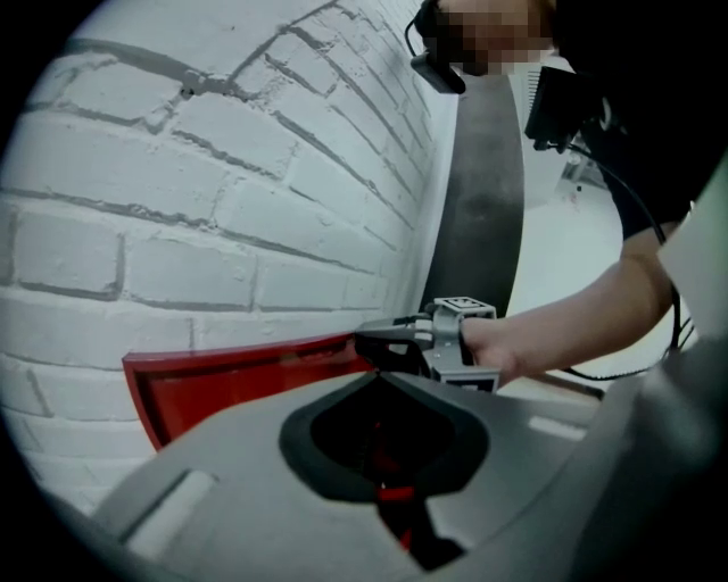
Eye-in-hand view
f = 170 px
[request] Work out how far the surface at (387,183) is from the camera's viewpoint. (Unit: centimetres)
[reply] 26.8 cm
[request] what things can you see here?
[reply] there's a painted brick wall, a red panel-like object, a person's arm with a gripper device, some cables and part of a grey and black gripper up close.
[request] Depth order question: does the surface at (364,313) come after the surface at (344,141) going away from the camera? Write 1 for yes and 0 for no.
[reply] 1
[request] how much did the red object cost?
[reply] i can't tell its price from a photo.
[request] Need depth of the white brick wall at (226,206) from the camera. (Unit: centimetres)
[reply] 11.2 cm
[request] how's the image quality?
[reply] a bit soft, with dark fisheye edges
